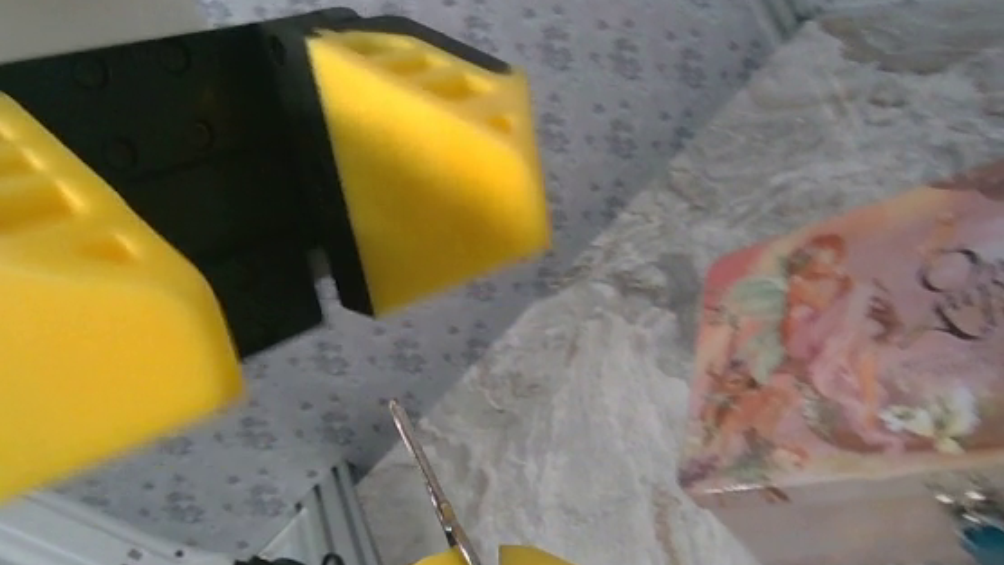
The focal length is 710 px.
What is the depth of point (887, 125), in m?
0.57
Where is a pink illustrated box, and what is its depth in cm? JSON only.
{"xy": [873, 367], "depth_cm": 33.2}
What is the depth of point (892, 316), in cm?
34.2
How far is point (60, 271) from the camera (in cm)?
7.0
